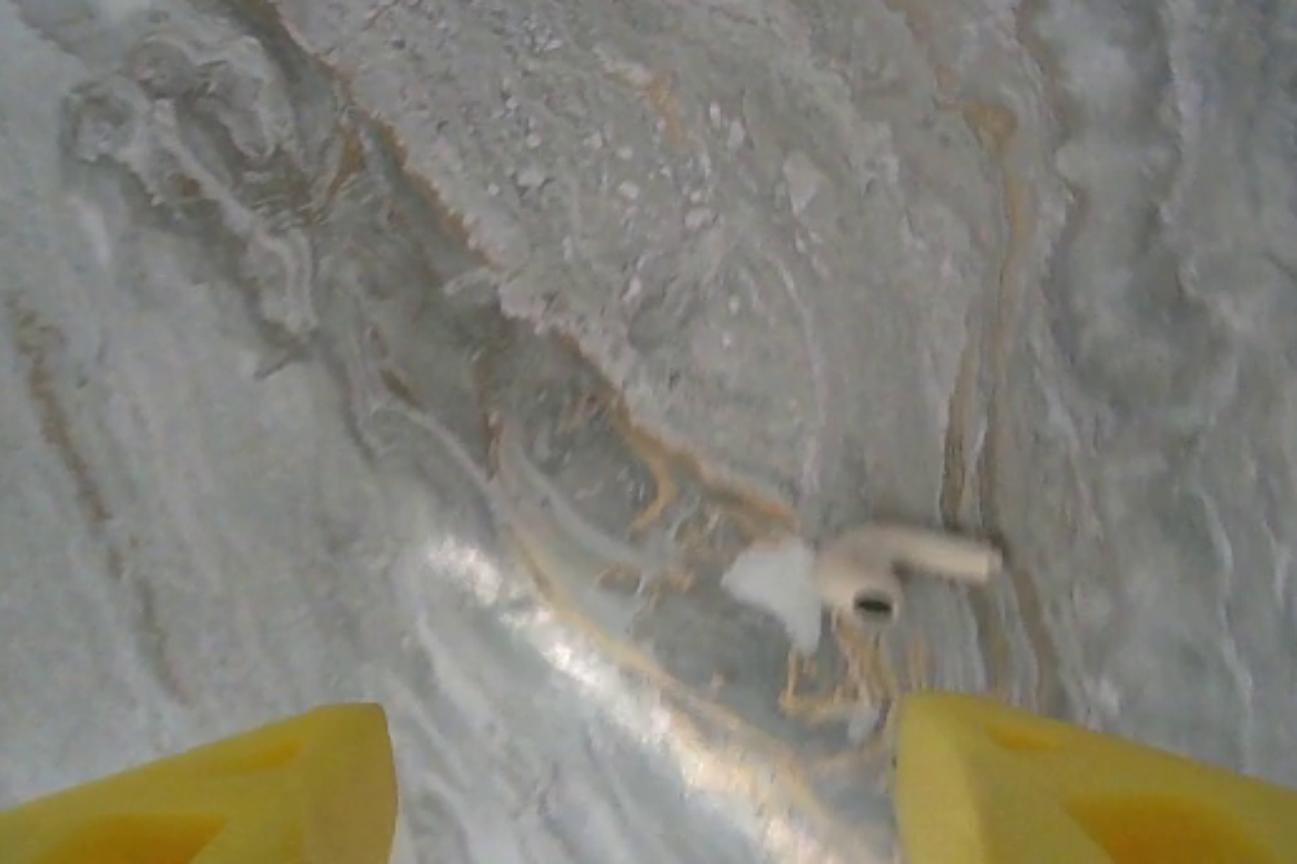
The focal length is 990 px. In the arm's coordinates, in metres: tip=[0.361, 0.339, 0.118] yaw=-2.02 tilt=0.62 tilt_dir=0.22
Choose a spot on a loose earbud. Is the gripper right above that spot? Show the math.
Loose earbud: pixel (857, 578)
Spot straight below the gripper: (835, 590)
Offset right in the picture ≈ 0.004 m
Offset up in the picture ≈ 0.002 m
Picture right, in the arm's axes = (cos(yaw), sin(yaw)) = (cos(-2.02), sin(-2.02)) = (-0.434, -0.901)
Picture up, in the arm's axes = (-sin(yaw), cos(yaw)) = (0.901, -0.434)
Move = offset right * picture right + offset up * picture up = 0.004 * (-0.434, -0.901) + 0.002 * (0.901, -0.434) = (0.000, -0.004) m
New position = tip + move = (0.361, 0.339) + (0.000, -0.004) = (0.361, 0.335) m
Distance to move = sqrt(0.000^2 + (-0.004)^2) = 0.004 m
Lined up (within 0.02 m)? 0.004 < 0.02, so yes
